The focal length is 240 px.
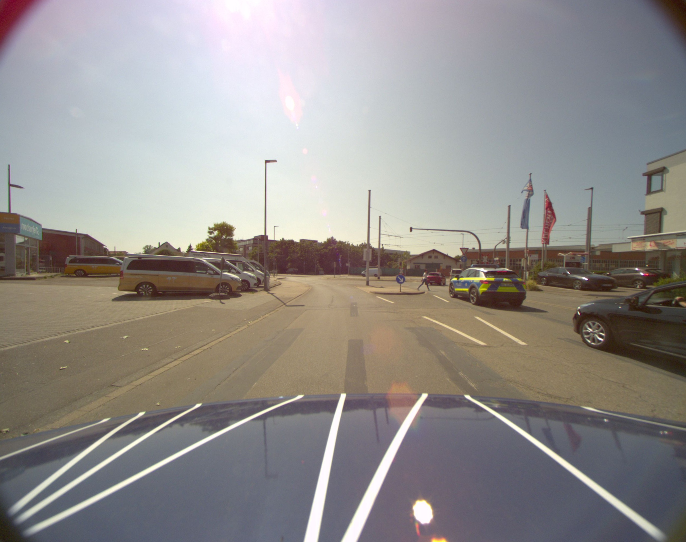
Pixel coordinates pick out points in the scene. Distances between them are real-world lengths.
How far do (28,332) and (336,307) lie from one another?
341 inches

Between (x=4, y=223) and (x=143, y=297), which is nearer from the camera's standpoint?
(x=143, y=297)

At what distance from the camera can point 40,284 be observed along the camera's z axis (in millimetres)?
15464

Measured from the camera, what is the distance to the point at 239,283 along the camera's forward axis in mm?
13053

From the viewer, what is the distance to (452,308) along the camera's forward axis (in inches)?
382

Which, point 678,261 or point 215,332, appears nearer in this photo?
point 215,332

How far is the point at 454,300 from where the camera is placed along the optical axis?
498 inches

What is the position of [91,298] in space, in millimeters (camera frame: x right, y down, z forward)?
(-11140, 1106, 10616)

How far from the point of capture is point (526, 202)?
16166mm

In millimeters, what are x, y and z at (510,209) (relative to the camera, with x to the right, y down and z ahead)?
(16941, -6544, 24493)

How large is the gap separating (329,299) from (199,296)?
6.79m

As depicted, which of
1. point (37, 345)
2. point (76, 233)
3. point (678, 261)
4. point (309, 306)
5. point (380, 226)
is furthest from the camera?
point (76, 233)

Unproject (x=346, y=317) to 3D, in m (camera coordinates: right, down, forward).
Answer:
(0.07, 1.56, 8.63)

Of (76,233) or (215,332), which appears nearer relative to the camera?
(215,332)

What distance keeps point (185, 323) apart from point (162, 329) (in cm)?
77

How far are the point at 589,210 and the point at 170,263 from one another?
36.6m

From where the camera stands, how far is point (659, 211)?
20.6 m

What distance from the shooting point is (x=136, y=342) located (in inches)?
212

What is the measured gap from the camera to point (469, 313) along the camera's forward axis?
29.0ft

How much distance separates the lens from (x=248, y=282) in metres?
15.4

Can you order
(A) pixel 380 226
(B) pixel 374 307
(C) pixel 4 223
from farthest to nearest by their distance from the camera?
(A) pixel 380 226 → (C) pixel 4 223 → (B) pixel 374 307

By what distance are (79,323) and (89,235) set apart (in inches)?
2285

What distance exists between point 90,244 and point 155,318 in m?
65.3
